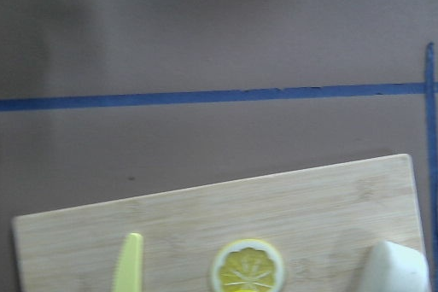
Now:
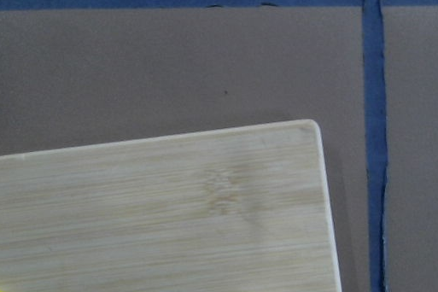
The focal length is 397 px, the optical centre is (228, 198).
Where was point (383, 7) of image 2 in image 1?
[435, 93]
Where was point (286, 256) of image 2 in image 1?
[396, 220]
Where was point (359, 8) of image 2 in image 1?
[423, 94]
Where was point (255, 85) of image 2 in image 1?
[373, 135]
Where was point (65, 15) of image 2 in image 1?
[277, 101]
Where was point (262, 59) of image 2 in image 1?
[376, 121]
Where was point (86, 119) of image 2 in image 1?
[290, 154]
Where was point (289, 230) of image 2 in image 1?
[397, 207]
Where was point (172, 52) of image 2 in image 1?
[331, 119]
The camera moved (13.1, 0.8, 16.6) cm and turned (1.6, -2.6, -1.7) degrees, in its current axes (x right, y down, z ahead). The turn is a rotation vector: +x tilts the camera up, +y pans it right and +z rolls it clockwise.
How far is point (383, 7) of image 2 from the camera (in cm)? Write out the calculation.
In image 1: (435, 93)
Lens distortion: small
Corrected for the turn = (435, 93) rotated by (-1.6, 2.6, 1.7) degrees = (460, 109)
Parallax in y = 109 - 7 = 102 px
Pixels from centre = 109 - 198 = -89 px
Depth = (focal length × move down - pixels from centre × move ahead) / parallax = (397 × 0.8 - (-89) × 16.6) / 102 = (317.6 - (-1477.4)) / 102 = 1795 / 102 = 17.6 cm
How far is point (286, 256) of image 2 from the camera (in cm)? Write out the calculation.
In image 1: (396, 220)
Lens distortion: small
Corrected for the turn = (396, 220) rotated by (-1.6, 2.6, 1.7) degrees = (417, 237)
Parallax in x = 417 - 286 = 131 px
Pixels from centre = 417 - 228 = 189 px
Depth = (focal length × move right - pixels from centre × move ahead) / parallax = (397 × 13.1 - 189 × 16.6) / 131 = (5200.7 - 3137.4) / 131 = 2063.3 / 131 = 15.8 cm
